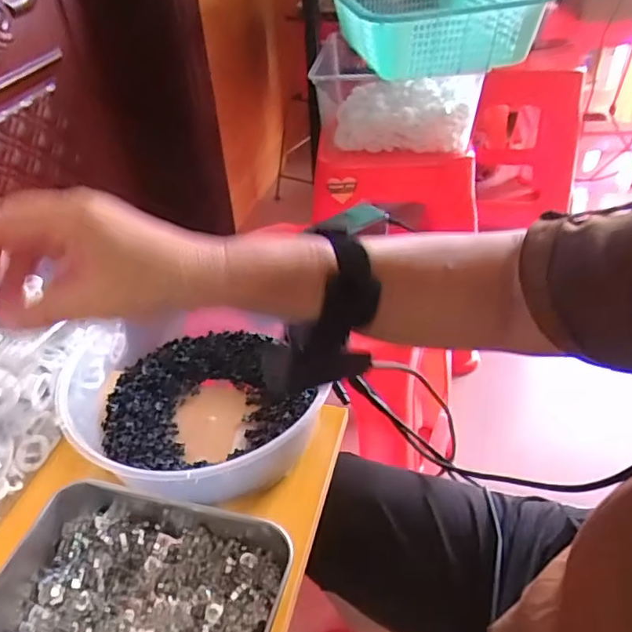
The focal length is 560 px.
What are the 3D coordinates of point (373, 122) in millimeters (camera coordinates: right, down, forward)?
(102, -345, 1039)

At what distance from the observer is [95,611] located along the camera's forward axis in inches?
15.39

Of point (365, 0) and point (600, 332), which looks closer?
point (600, 332)

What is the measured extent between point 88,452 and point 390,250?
267 millimetres

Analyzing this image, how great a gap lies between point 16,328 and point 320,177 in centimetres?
84.4

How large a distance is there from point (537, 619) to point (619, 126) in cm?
170.8

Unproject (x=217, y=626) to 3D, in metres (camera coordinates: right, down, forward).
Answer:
(-0.069, 0.217, 0.380)

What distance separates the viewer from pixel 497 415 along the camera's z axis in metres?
0.861

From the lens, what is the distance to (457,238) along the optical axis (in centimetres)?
36.4

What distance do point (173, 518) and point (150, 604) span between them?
6.3 cm

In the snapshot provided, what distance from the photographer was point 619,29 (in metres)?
1.580

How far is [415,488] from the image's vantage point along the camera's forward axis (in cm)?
55.4

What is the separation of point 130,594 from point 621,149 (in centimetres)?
190.2

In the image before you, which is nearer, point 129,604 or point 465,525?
point 129,604

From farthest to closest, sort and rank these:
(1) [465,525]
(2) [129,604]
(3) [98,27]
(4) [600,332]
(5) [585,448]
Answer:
1. (3) [98,27]
2. (5) [585,448]
3. (1) [465,525]
4. (2) [129,604]
5. (4) [600,332]

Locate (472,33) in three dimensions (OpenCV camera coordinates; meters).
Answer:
(0.224, -0.407, 0.851)

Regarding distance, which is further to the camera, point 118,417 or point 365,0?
point 365,0

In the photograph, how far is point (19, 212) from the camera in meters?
0.264

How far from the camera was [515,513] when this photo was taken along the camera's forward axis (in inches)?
20.72

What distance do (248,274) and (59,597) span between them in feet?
0.954

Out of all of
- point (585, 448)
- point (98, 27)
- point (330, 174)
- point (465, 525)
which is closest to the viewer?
point (465, 525)

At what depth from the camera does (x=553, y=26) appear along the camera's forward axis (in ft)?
4.744

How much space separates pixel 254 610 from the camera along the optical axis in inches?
15.18
